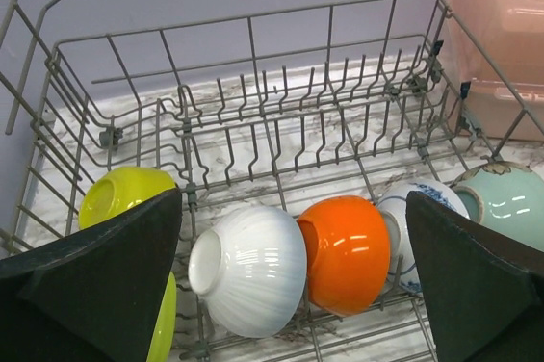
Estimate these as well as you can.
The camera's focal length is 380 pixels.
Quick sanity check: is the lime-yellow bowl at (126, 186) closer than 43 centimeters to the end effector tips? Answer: Yes.
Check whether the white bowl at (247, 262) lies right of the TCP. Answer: No.
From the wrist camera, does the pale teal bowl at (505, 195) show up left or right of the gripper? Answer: Right.
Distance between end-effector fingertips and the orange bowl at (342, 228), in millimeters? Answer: Approximately 198 millimeters.
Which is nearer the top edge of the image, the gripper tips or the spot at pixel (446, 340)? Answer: The gripper tips.
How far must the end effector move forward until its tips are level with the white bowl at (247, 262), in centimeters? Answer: Approximately 4.5 centimeters.
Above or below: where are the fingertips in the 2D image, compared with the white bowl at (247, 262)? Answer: Above.
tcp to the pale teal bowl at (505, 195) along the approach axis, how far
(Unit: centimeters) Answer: Approximately 11.4 centimeters.
